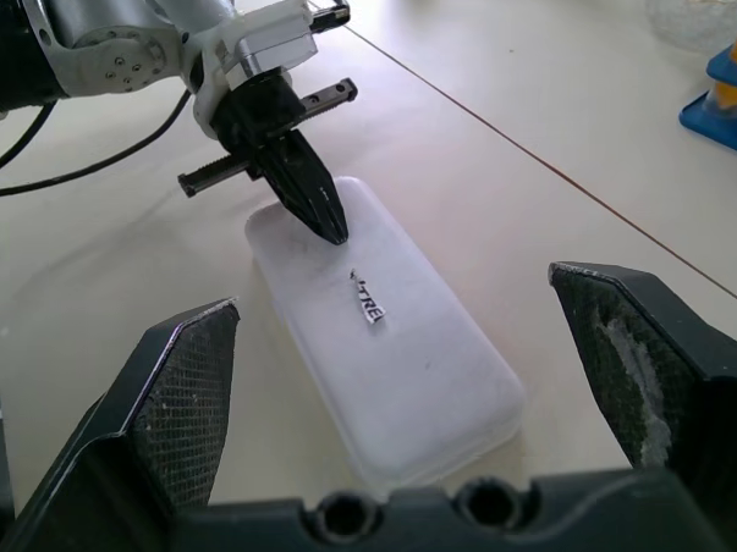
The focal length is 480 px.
The depth of the spot at pixel column 91, row 5 is 0.245 m.
Of the two, the spot at pixel column 279, row 166 and the spot at pixel column 463, row 78, the one nearest the camera is the spot at pixel column 279, row 166.
The camera sees the spot at pixel column 451, row 196 at a depth of 0.353 m.
Between the spot at pixel column 38, row 507 and the spot at pixel column 474, row 392, the one more in the foreground is the spot at pixel column 38, row 507.
The image puts the spot at pixel column 347, row 94 at a depth of 0.308 m.
